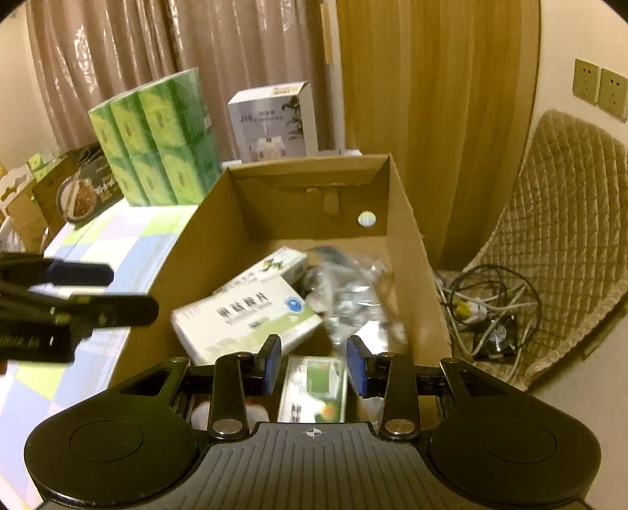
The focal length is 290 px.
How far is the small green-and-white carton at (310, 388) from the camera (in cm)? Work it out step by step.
Real size ≈ 5.6 cm
Edges: (282, 388), (347, 390)
Size in the image = √((347 − 282)² + (390 − 388)²) = 65 px
Depth = focal length × real size / size in the image = 290 × 5.6 / 65 = 25.0 cm
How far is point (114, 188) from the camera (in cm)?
60.4
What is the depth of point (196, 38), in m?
1.005
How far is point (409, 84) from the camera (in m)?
0.522
